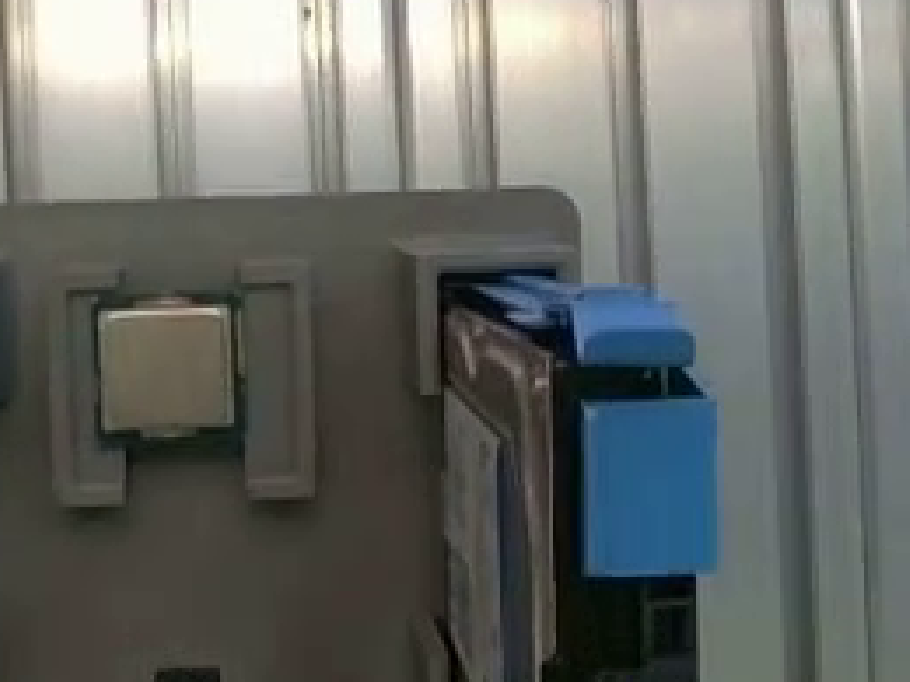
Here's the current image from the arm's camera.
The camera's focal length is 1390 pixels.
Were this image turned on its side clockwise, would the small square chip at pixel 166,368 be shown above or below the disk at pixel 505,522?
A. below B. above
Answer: B.
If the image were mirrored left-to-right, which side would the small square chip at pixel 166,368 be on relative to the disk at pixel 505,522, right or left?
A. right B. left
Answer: A.
